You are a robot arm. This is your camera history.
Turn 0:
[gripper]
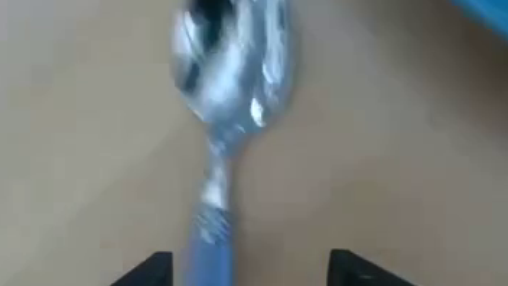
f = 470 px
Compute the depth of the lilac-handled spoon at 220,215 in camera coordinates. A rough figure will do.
Roughly 14 cm from the viewpoint.

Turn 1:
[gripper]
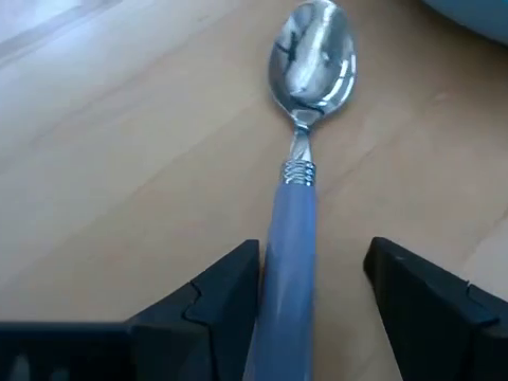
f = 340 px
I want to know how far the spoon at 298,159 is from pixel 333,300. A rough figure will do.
Estimated: 5 cm.

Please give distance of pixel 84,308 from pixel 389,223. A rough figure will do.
Somewhere around 10 cm.

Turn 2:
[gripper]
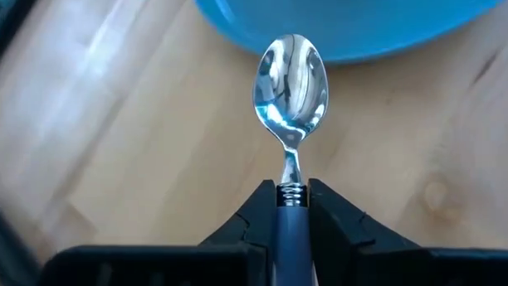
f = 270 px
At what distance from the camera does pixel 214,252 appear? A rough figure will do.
3 cm, roughly.

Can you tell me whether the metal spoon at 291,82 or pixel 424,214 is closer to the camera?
The metal spoon at 291,82, by the look of it.

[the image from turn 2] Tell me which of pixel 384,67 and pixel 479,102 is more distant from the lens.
Pixel 384,67 is further.

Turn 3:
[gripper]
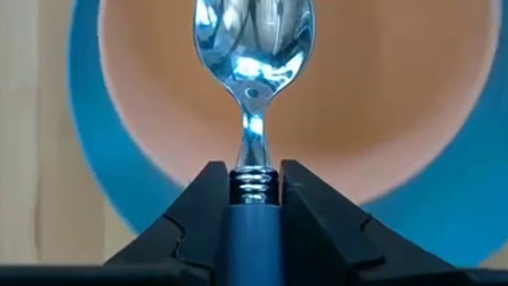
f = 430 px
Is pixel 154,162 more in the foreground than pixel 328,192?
No

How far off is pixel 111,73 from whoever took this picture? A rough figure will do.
The depth is 17 cm.

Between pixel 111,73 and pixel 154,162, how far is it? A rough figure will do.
Straight line: 4 cm.

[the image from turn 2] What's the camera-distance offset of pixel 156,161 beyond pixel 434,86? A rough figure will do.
Approximately 6 cm.

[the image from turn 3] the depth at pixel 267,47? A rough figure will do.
12 cm.

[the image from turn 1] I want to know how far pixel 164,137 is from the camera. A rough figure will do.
14 cm or so.

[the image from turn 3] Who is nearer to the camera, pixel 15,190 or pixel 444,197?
Pixel 444,197 is in front.

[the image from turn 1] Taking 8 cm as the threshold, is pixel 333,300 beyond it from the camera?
Yes

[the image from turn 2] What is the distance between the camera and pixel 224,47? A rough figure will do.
Around 22 cm.

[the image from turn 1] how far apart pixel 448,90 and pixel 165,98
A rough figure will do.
Somewhere around 12 cm.

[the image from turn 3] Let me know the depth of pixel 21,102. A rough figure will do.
The camera is 27 cm from pixel 21,102.

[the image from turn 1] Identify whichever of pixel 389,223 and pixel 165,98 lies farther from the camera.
Pixel 165,98 is deeper.

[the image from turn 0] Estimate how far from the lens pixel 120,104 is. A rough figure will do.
Close to 15 cm.

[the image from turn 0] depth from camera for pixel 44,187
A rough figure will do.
Around 15 cm.

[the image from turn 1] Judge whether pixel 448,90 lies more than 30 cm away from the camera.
No

